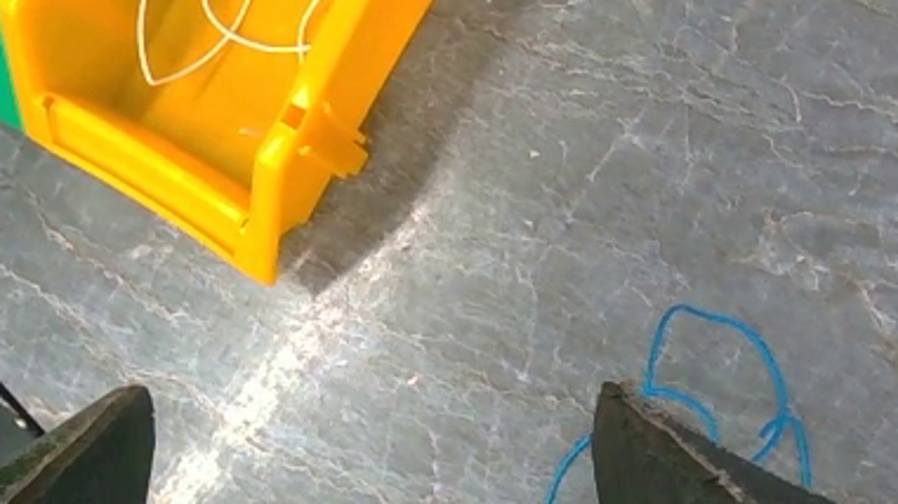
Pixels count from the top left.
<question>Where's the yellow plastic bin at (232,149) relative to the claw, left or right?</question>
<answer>left</answer>
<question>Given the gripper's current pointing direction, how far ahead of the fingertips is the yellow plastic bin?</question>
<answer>20.0 centimetres</answer>
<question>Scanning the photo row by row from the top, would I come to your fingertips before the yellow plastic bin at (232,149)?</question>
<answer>no</answer>
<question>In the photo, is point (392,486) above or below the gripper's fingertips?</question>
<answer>below</answer>
